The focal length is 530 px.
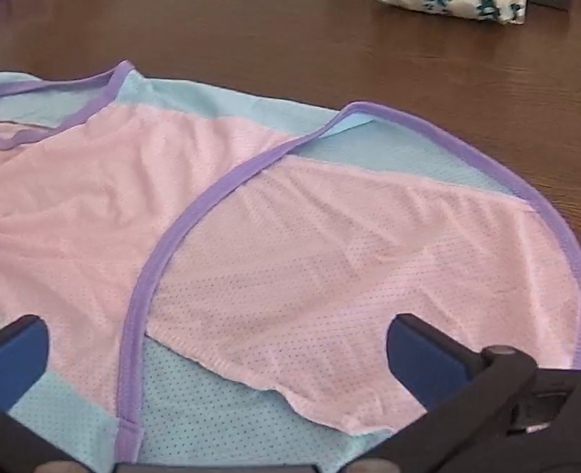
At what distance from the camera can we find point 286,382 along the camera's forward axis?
0.221 metres

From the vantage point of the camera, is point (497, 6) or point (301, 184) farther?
point (497, 6)

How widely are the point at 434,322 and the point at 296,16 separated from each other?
407 mm

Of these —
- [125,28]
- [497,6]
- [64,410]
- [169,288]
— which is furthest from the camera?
[125,28]

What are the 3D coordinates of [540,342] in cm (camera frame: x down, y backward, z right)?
(5.0, -22.3, 11.6)

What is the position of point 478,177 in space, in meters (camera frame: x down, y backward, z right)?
(-0.035, -0.319, 0.119)

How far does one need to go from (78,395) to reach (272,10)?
1.560ft

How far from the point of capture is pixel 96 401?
21.5 cm

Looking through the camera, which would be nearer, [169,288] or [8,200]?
[169,288]

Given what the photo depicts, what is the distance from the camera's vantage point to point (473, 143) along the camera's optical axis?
35.0cm

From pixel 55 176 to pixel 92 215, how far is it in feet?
0.184

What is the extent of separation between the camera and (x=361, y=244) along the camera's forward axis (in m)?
0.281

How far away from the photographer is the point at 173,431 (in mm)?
208

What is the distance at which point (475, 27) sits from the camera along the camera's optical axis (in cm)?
50.6

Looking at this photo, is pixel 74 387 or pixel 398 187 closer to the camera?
pixel 74 387

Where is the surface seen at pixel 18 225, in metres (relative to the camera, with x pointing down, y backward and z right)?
(-0.005, -0.289, -0.162)

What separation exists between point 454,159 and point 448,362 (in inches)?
9.97

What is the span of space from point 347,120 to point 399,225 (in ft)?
0.329

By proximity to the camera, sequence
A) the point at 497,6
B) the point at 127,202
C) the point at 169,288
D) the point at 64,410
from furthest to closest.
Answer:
the point at 497,6
the point at 127,202
the point at 169,288
the point at 64,410

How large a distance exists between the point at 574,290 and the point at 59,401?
0.835 ft

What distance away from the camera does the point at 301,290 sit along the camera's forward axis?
262 mm

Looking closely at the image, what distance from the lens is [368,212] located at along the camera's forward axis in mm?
300

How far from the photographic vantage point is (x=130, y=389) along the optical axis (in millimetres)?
220
